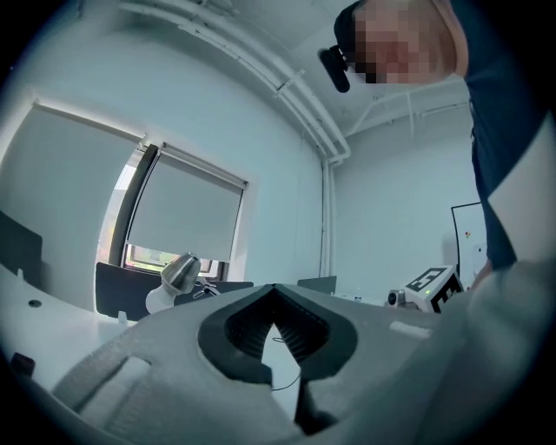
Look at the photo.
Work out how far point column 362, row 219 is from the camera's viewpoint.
~1.6m.
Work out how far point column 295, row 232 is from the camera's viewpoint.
~1.3m.
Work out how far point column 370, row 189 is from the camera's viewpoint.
~1.6m.
